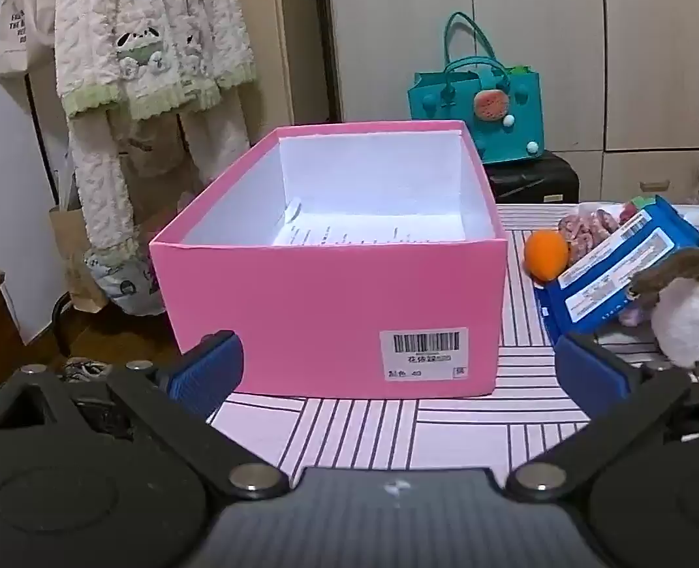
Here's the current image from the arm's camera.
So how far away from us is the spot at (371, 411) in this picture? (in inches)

11.8

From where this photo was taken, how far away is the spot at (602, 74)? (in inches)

41.9

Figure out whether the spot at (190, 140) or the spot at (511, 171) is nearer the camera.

spot at (511, 171)

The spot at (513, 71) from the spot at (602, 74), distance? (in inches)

10.9

